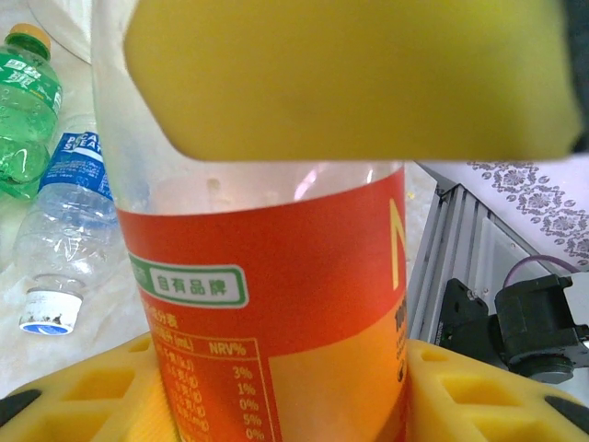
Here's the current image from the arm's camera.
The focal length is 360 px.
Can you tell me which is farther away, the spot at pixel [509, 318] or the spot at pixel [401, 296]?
The spot at pixel [509, 318]
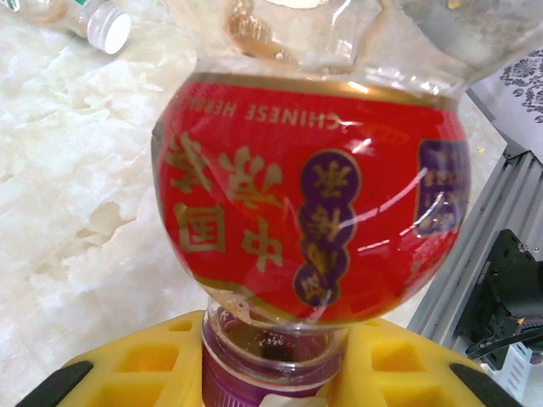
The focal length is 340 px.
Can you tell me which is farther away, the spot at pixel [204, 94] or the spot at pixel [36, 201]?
The spot at pixel [36, 201]
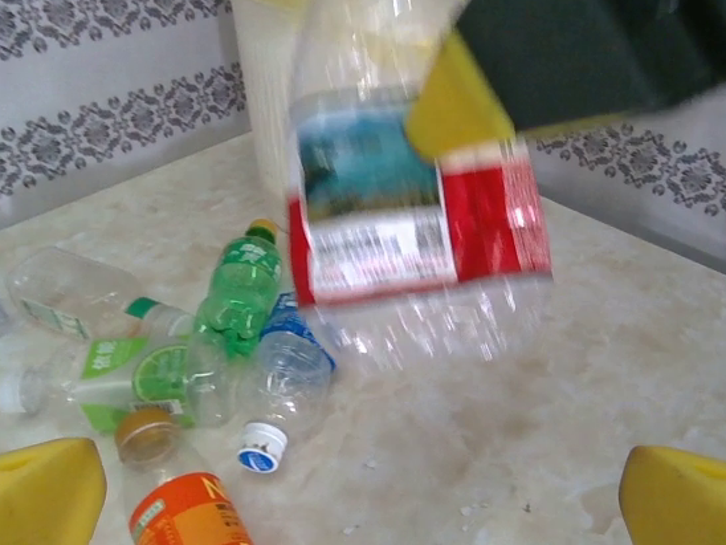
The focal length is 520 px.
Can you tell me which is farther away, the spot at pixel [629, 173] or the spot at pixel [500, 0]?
The spot at pixel [629, 173]
